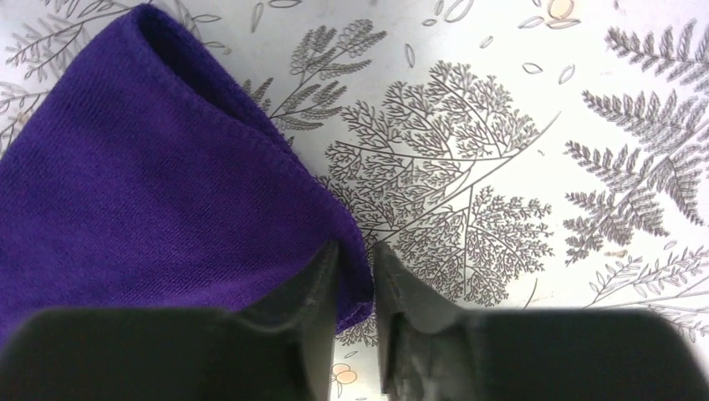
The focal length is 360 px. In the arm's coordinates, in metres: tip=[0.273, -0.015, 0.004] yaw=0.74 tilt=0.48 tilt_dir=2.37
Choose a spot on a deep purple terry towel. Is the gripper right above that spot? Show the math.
Deep purple terry towel: at (168, 210)
Going straight down, the gripper lands at: (355, 247)
Offset right in the picture ≈ -0.074 m
Offset up in the picture ≈ 0.016 m
Picture right, in the arm's axes = (cos(yaw), sin(yaw)) = (cos(0.74), sin(0.74)) = (0.738, 0.674)
Picture up, in the arm's axes = (-sin(yaw), cos(yaw)) = (-0.674, 0.738)
Move = offset right · picture right + offset up · picture up = -0.074 · (0.738, 0.674) + 0.016 · (-0.674, 0.738) = (-0.065, -0.038) m
Target = tip + move = (0.273, -0.015) + (-0.065, -0.038) = (0.208, -0.053) m
Distance to move = √((-0.065)² + (-0.038)²) = 0.075 m
Lined up (within 0.02 m)? 0.075 ≥ 0.02, so no
